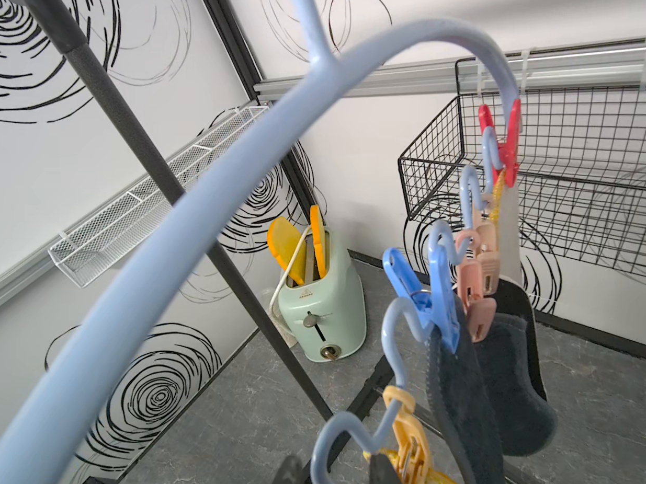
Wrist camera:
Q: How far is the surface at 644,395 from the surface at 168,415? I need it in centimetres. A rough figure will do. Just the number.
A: 89
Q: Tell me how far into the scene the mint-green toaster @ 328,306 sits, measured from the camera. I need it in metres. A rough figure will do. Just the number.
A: 0.61
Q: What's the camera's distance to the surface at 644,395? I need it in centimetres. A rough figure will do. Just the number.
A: 45
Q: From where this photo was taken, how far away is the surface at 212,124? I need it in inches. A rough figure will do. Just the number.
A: 30
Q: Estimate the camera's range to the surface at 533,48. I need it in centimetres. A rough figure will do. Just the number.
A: 39
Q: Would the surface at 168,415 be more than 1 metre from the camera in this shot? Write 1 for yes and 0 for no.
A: 0
